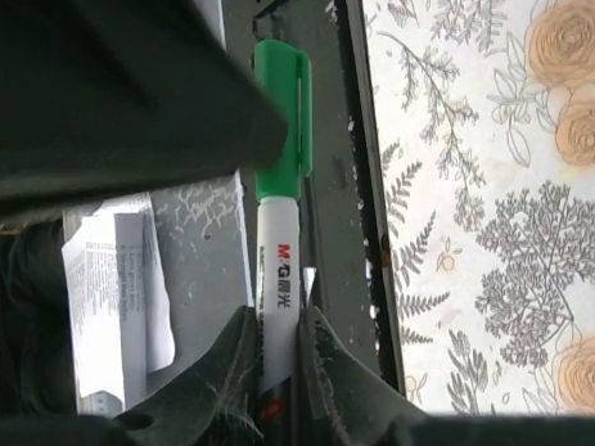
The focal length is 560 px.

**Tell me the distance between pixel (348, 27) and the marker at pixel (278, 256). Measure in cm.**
25.6

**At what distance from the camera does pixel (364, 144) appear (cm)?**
34.3

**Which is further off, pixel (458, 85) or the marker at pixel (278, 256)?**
pixel (458, 85)

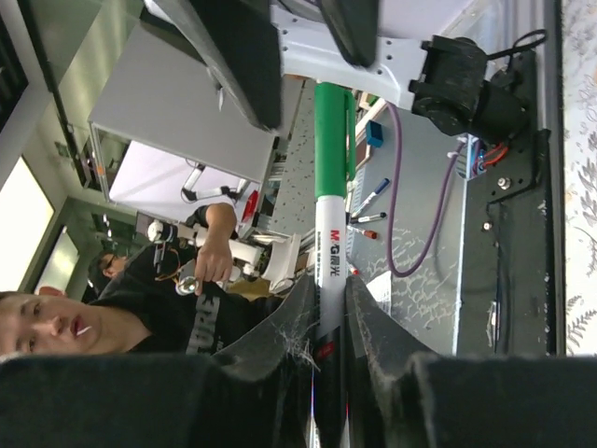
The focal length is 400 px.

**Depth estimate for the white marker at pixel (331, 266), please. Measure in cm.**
13.0

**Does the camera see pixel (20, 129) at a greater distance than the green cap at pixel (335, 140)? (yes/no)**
yes

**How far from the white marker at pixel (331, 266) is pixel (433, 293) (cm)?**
44.3

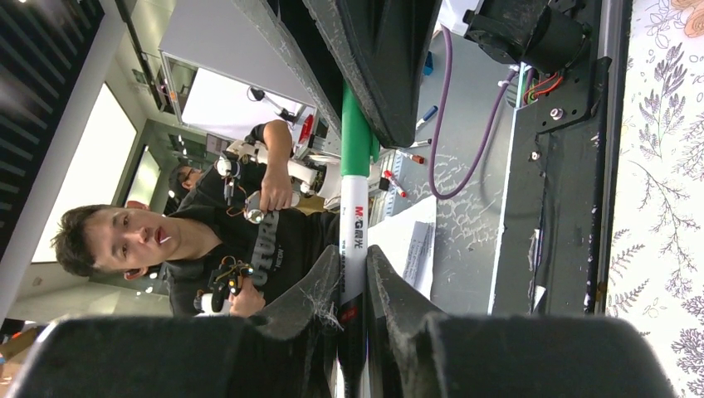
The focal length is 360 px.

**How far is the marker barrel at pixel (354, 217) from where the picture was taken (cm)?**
12.9

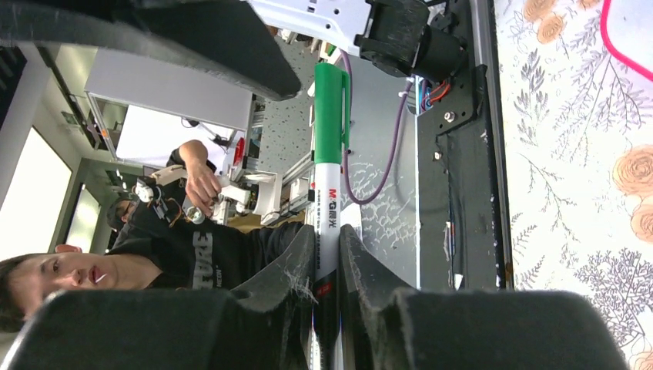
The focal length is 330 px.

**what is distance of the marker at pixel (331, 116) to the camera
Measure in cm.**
13.4

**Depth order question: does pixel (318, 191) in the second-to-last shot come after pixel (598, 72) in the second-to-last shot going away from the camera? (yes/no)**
yes

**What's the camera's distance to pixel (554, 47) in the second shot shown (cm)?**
45.5

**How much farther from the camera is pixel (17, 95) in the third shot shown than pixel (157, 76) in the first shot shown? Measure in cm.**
301.5

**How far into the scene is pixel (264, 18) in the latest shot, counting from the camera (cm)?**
39.3

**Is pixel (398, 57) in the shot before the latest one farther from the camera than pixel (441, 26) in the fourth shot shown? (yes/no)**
no

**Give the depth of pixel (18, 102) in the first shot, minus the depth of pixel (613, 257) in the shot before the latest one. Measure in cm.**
-24.7

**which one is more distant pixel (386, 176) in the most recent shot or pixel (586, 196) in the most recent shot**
pixel (386, 176) in the most recent shot

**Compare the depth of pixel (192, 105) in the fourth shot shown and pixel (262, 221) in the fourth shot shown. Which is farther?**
pixel (192, 105) in the fourth shot shown

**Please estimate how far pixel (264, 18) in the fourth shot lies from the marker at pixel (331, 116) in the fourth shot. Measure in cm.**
32.1

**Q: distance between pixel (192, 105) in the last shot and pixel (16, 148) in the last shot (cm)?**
249.2

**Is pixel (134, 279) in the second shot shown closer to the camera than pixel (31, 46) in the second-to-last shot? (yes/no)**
yes

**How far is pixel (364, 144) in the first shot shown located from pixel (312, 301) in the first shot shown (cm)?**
10.8

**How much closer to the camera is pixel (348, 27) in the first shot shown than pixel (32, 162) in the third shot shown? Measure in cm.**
306.8

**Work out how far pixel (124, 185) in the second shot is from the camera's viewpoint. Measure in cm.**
311.2

